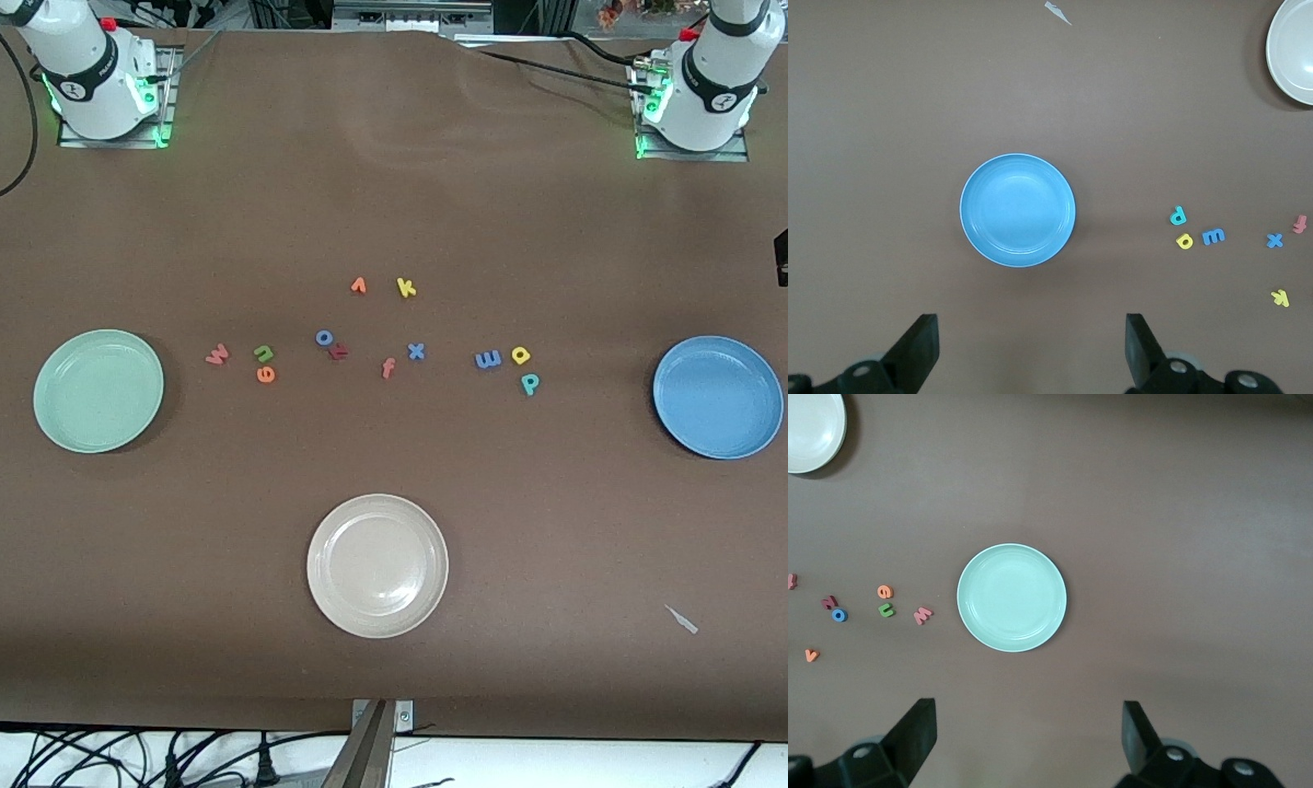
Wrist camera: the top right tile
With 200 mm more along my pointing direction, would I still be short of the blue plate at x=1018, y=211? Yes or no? yes
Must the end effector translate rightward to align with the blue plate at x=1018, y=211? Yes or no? no
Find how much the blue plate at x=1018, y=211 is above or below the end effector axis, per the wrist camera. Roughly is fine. 10 mm up
